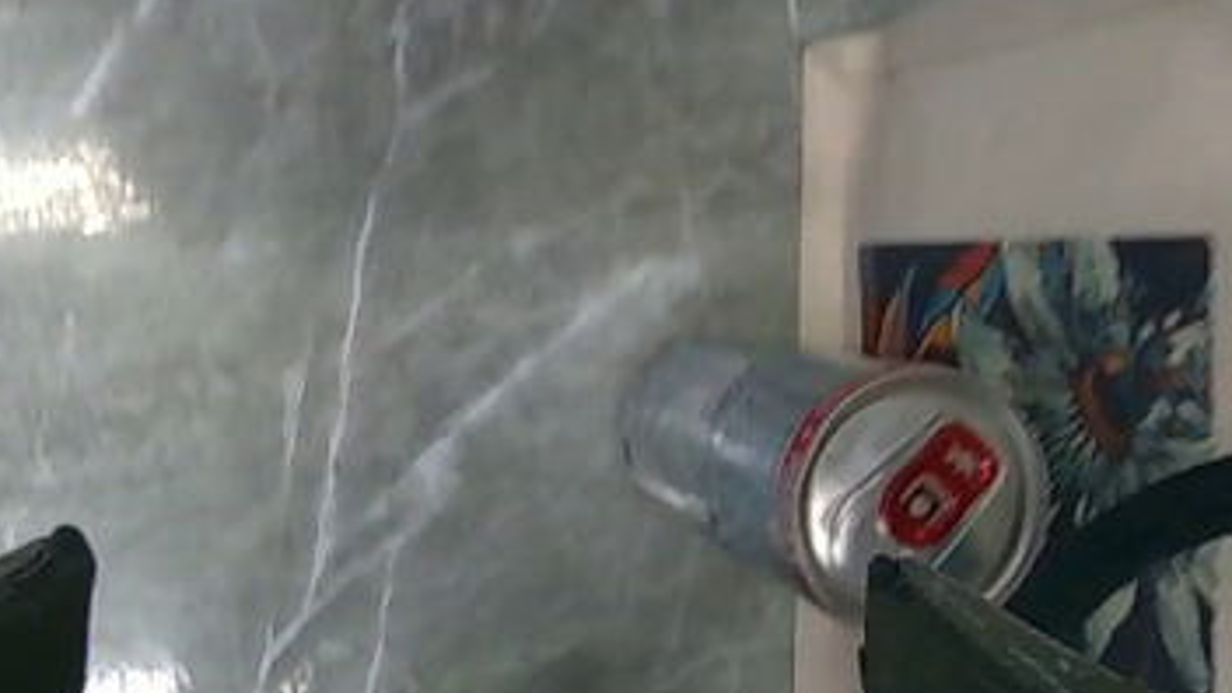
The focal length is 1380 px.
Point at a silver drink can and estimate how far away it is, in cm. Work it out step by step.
Location: (824, 463)
Endpoints: (820, 604), (846, 361)
Size in pixels = √((846 − 820)² + (604 − 361)²) = 244 px
Actual size ≈ 4.7 cm
Distance = focal length × actual size / size in pixels = 1380 × 4.7 / 244 = 26.6 cm
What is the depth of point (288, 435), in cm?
36.6
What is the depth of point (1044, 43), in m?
0.276
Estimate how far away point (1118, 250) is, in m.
0.257
